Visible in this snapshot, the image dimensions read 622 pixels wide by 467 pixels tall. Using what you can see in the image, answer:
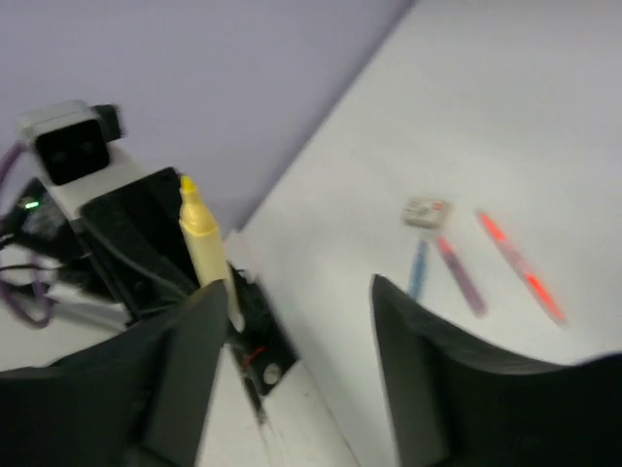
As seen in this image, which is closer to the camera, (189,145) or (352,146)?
(352,146)

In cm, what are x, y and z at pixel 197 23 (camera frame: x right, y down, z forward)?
(-18.7, -34.4, 61.7)

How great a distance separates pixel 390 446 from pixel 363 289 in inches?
7.09

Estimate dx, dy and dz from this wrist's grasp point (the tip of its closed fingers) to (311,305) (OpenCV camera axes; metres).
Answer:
(0.003, 0.078, 0.397)

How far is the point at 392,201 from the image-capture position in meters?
0.524

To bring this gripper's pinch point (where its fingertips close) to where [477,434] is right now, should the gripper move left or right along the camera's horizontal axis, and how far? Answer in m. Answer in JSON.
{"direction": "right", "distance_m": 0.030}

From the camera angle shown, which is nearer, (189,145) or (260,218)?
(189,145)

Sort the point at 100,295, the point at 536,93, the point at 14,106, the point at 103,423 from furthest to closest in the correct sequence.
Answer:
the point at 14,106 → the point at 536,93 → the point at 100,295 → the point at 103,423

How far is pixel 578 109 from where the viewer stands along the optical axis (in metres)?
0.394

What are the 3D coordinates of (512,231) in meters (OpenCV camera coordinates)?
(0.201, -0.005, 0.385)

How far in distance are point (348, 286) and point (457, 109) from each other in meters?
0.281

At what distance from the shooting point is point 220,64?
2.161 ft

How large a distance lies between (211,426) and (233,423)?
0.057m

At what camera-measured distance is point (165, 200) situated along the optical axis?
0.251m

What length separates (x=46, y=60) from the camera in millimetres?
562

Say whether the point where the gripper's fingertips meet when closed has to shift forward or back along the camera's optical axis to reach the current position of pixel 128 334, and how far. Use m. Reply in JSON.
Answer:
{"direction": "back", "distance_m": 0.057}

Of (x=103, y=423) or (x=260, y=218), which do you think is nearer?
(x=103, y=423)

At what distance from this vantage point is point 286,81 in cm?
71.6

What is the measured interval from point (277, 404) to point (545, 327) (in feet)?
1.097

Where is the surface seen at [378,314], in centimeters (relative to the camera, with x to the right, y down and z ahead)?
(2.2, 2.6, 12.9)

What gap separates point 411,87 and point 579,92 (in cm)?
26.0

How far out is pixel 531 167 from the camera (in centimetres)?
40.3

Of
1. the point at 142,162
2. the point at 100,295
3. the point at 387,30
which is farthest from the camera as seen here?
the point at 387,30

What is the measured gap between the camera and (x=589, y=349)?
0.297 m

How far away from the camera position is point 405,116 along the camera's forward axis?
58.8 cm

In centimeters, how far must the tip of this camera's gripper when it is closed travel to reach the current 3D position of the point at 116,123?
18.5

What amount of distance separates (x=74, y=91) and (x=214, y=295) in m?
0.632
